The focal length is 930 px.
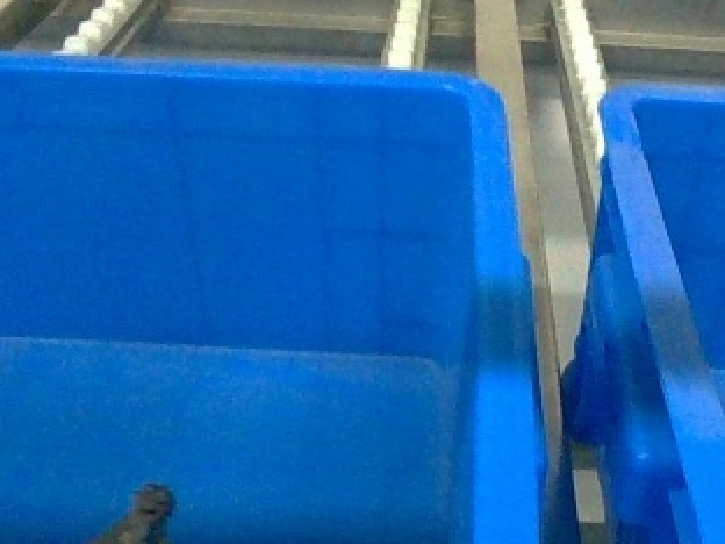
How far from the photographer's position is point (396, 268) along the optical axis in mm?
458

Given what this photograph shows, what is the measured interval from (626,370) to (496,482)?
0.081 meters

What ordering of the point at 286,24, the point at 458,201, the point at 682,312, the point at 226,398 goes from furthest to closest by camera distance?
the point at 286,24 > the point at 226,398 > the point at 458,201 > the point at 682,312

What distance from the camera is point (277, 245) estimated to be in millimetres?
458

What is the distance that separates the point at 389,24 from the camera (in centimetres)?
100.0

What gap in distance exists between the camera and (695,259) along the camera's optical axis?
1.471ft

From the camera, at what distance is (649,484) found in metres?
0.257

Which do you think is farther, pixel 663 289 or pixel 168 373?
pixel 168 373

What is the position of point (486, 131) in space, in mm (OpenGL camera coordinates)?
(50, 55, -375)

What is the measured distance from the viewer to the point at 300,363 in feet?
1.605

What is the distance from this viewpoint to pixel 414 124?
41.4 centimetres

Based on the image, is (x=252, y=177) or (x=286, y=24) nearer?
(x=252, y=177)

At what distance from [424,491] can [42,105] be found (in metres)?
0.239

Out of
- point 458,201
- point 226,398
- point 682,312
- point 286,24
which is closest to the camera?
point 682,312

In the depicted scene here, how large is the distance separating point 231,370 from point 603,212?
20.8cm

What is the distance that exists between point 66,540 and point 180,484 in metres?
0.053

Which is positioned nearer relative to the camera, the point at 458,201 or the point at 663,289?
the point at 663,289

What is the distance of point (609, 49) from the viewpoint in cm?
97.0

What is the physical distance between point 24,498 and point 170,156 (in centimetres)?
16.7

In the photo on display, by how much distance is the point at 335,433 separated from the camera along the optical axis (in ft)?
1.487

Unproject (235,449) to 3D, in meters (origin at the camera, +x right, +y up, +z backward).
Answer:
(-0.059, -0.085, -0.448)

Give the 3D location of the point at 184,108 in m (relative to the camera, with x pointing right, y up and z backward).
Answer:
(-0.076, 0.070, -0.421)

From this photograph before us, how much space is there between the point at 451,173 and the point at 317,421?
13.8cm
